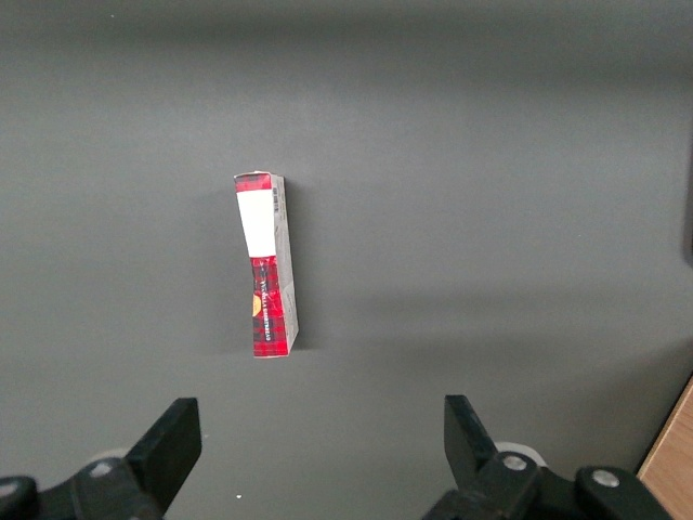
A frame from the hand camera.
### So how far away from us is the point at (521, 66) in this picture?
Approximately 19.6 in.

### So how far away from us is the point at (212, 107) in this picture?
Approximately 19.9 in.

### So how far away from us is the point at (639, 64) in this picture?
Approximately 19.6 in.

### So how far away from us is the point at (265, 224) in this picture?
Approximately 17.7 in.

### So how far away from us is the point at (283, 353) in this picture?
Approximately 19.1 in.

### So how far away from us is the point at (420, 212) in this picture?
Approximately 20.9 in.

